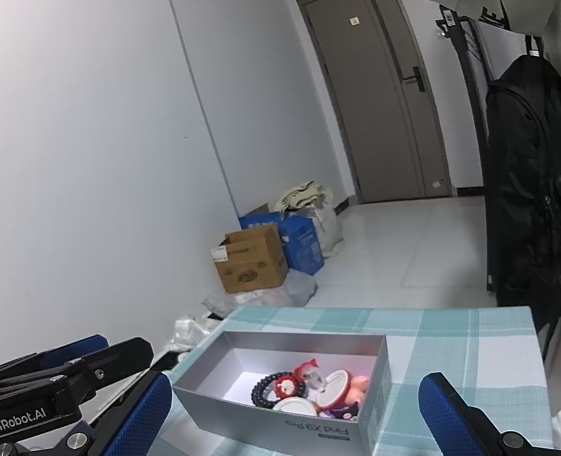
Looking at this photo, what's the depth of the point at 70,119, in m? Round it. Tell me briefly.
From the viewpoint of this photo, the point at 70,119 is 0.84 metres away.
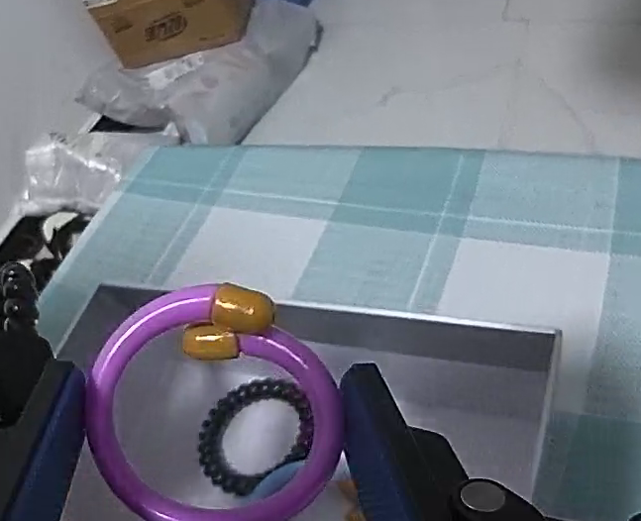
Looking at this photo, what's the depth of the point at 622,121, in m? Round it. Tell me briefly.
From the viewpoint of this photo, the point at 622,121 is 0.82 metres away.
